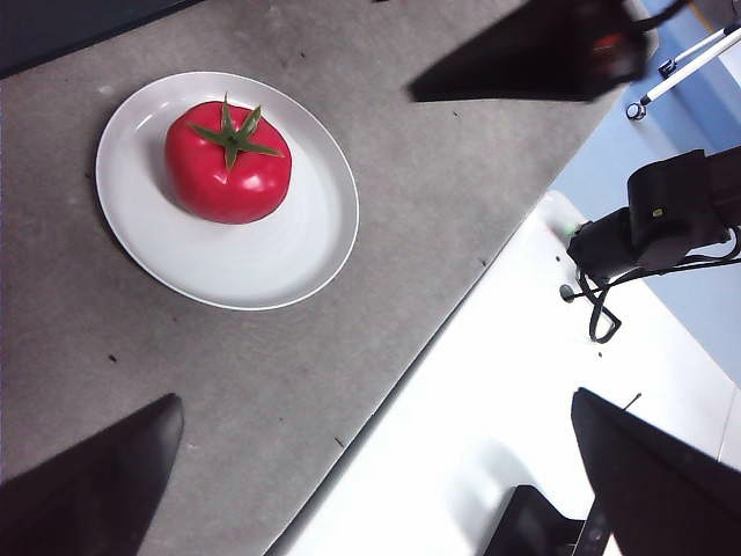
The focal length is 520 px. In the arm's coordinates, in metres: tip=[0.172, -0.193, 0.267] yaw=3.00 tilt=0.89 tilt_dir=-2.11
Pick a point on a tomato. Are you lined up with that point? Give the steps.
Tomato: pixel (227, 161)
Spot straight below the gripper: (210, 482)
Offset right in the picture ~ -0.025 m (measured parallel to the ground, though from here the point appears right of the landing spot)
Offset up in the picture ~ 0.184 m
Picture right, in the arm's axes = (cos(yaw), sin(yaw)) = (cos(3.00), sin(3.00)) = (-0.990, 0.141)
Picture up, in the arm's axes = (-sin(yaw), cos(yaw)) = (-0.141, -0.990)
Move = offset right * picture right + offset up * picture up = -0.025 * (-0.990, 0.141) + 0.184 * (-0.141, -0.990) = (-0.001, -0.186) m
New position = tip + move = (0.172, -0.193) + (-0.001, -0.186) = (0.171, -0.379) m
Distance to move = sqrt((-0.001)**2 + (-0.186)**2) = 0.186 m
Lined up (within 0.02 m)? 0.186 >= 0.02, so no
